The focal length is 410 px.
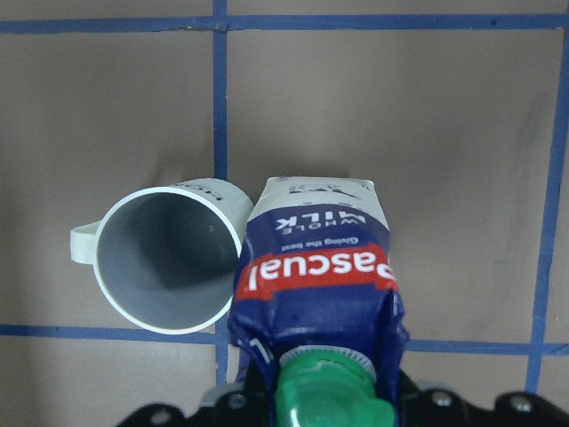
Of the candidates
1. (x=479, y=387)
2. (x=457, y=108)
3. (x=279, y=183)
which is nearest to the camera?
(x=279, y=183)

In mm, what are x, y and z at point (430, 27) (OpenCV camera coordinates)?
(97, -126, 281)

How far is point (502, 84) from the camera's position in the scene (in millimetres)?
285

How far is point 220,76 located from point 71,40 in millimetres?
111

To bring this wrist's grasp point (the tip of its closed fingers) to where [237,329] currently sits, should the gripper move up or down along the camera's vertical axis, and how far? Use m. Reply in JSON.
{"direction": "up", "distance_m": 0.020}

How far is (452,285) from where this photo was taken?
0.311 metres

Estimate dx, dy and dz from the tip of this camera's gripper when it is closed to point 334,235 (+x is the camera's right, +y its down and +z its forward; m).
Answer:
(0.007, -0.050, 0.006)

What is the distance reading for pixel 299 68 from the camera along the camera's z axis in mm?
291

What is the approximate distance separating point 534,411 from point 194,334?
0.890ft

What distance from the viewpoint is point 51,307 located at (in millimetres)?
333

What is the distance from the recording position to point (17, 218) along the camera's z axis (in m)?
0.322

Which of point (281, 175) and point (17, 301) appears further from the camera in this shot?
point (17, 301)

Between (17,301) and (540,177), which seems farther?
(17,301)

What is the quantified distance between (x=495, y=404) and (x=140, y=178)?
274 millimetres

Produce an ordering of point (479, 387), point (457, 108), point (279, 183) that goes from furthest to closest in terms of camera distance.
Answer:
point (479, 387) > point (457, 108) > point (279, 183)

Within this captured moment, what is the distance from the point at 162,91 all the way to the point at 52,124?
89 mm

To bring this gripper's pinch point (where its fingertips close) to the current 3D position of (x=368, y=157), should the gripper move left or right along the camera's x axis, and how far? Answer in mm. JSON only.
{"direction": "right", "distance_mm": 46}

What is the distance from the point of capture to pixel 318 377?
0.391 feet

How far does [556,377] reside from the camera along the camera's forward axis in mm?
318

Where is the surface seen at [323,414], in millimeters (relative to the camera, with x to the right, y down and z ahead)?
(9, 56, 113)

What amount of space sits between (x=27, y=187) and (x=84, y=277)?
83 millimetres

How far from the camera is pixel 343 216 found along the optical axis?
0.591 feet

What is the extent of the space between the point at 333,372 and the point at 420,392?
24mm

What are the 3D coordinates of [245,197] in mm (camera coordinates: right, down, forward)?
(-32, -10, 295)

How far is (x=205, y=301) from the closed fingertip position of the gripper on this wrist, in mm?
123

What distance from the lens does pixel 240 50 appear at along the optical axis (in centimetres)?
29.1

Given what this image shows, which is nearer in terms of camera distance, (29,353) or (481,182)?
(481,182)
